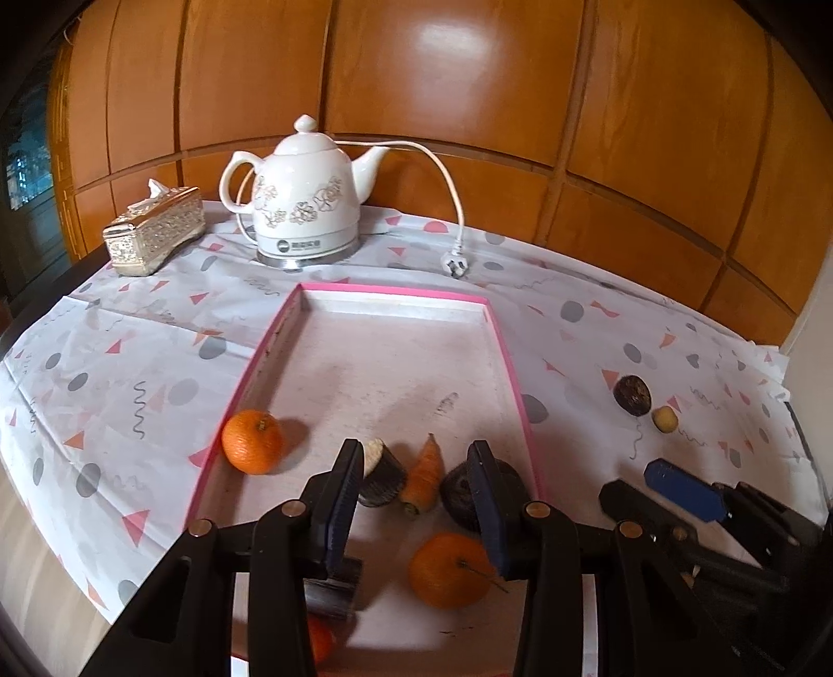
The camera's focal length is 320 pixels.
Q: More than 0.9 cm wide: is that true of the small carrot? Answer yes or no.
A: yes
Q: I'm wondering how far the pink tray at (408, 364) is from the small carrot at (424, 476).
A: 10.9 cm
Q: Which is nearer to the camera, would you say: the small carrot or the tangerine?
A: the tangerine
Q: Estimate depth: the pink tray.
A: 25.9 cm
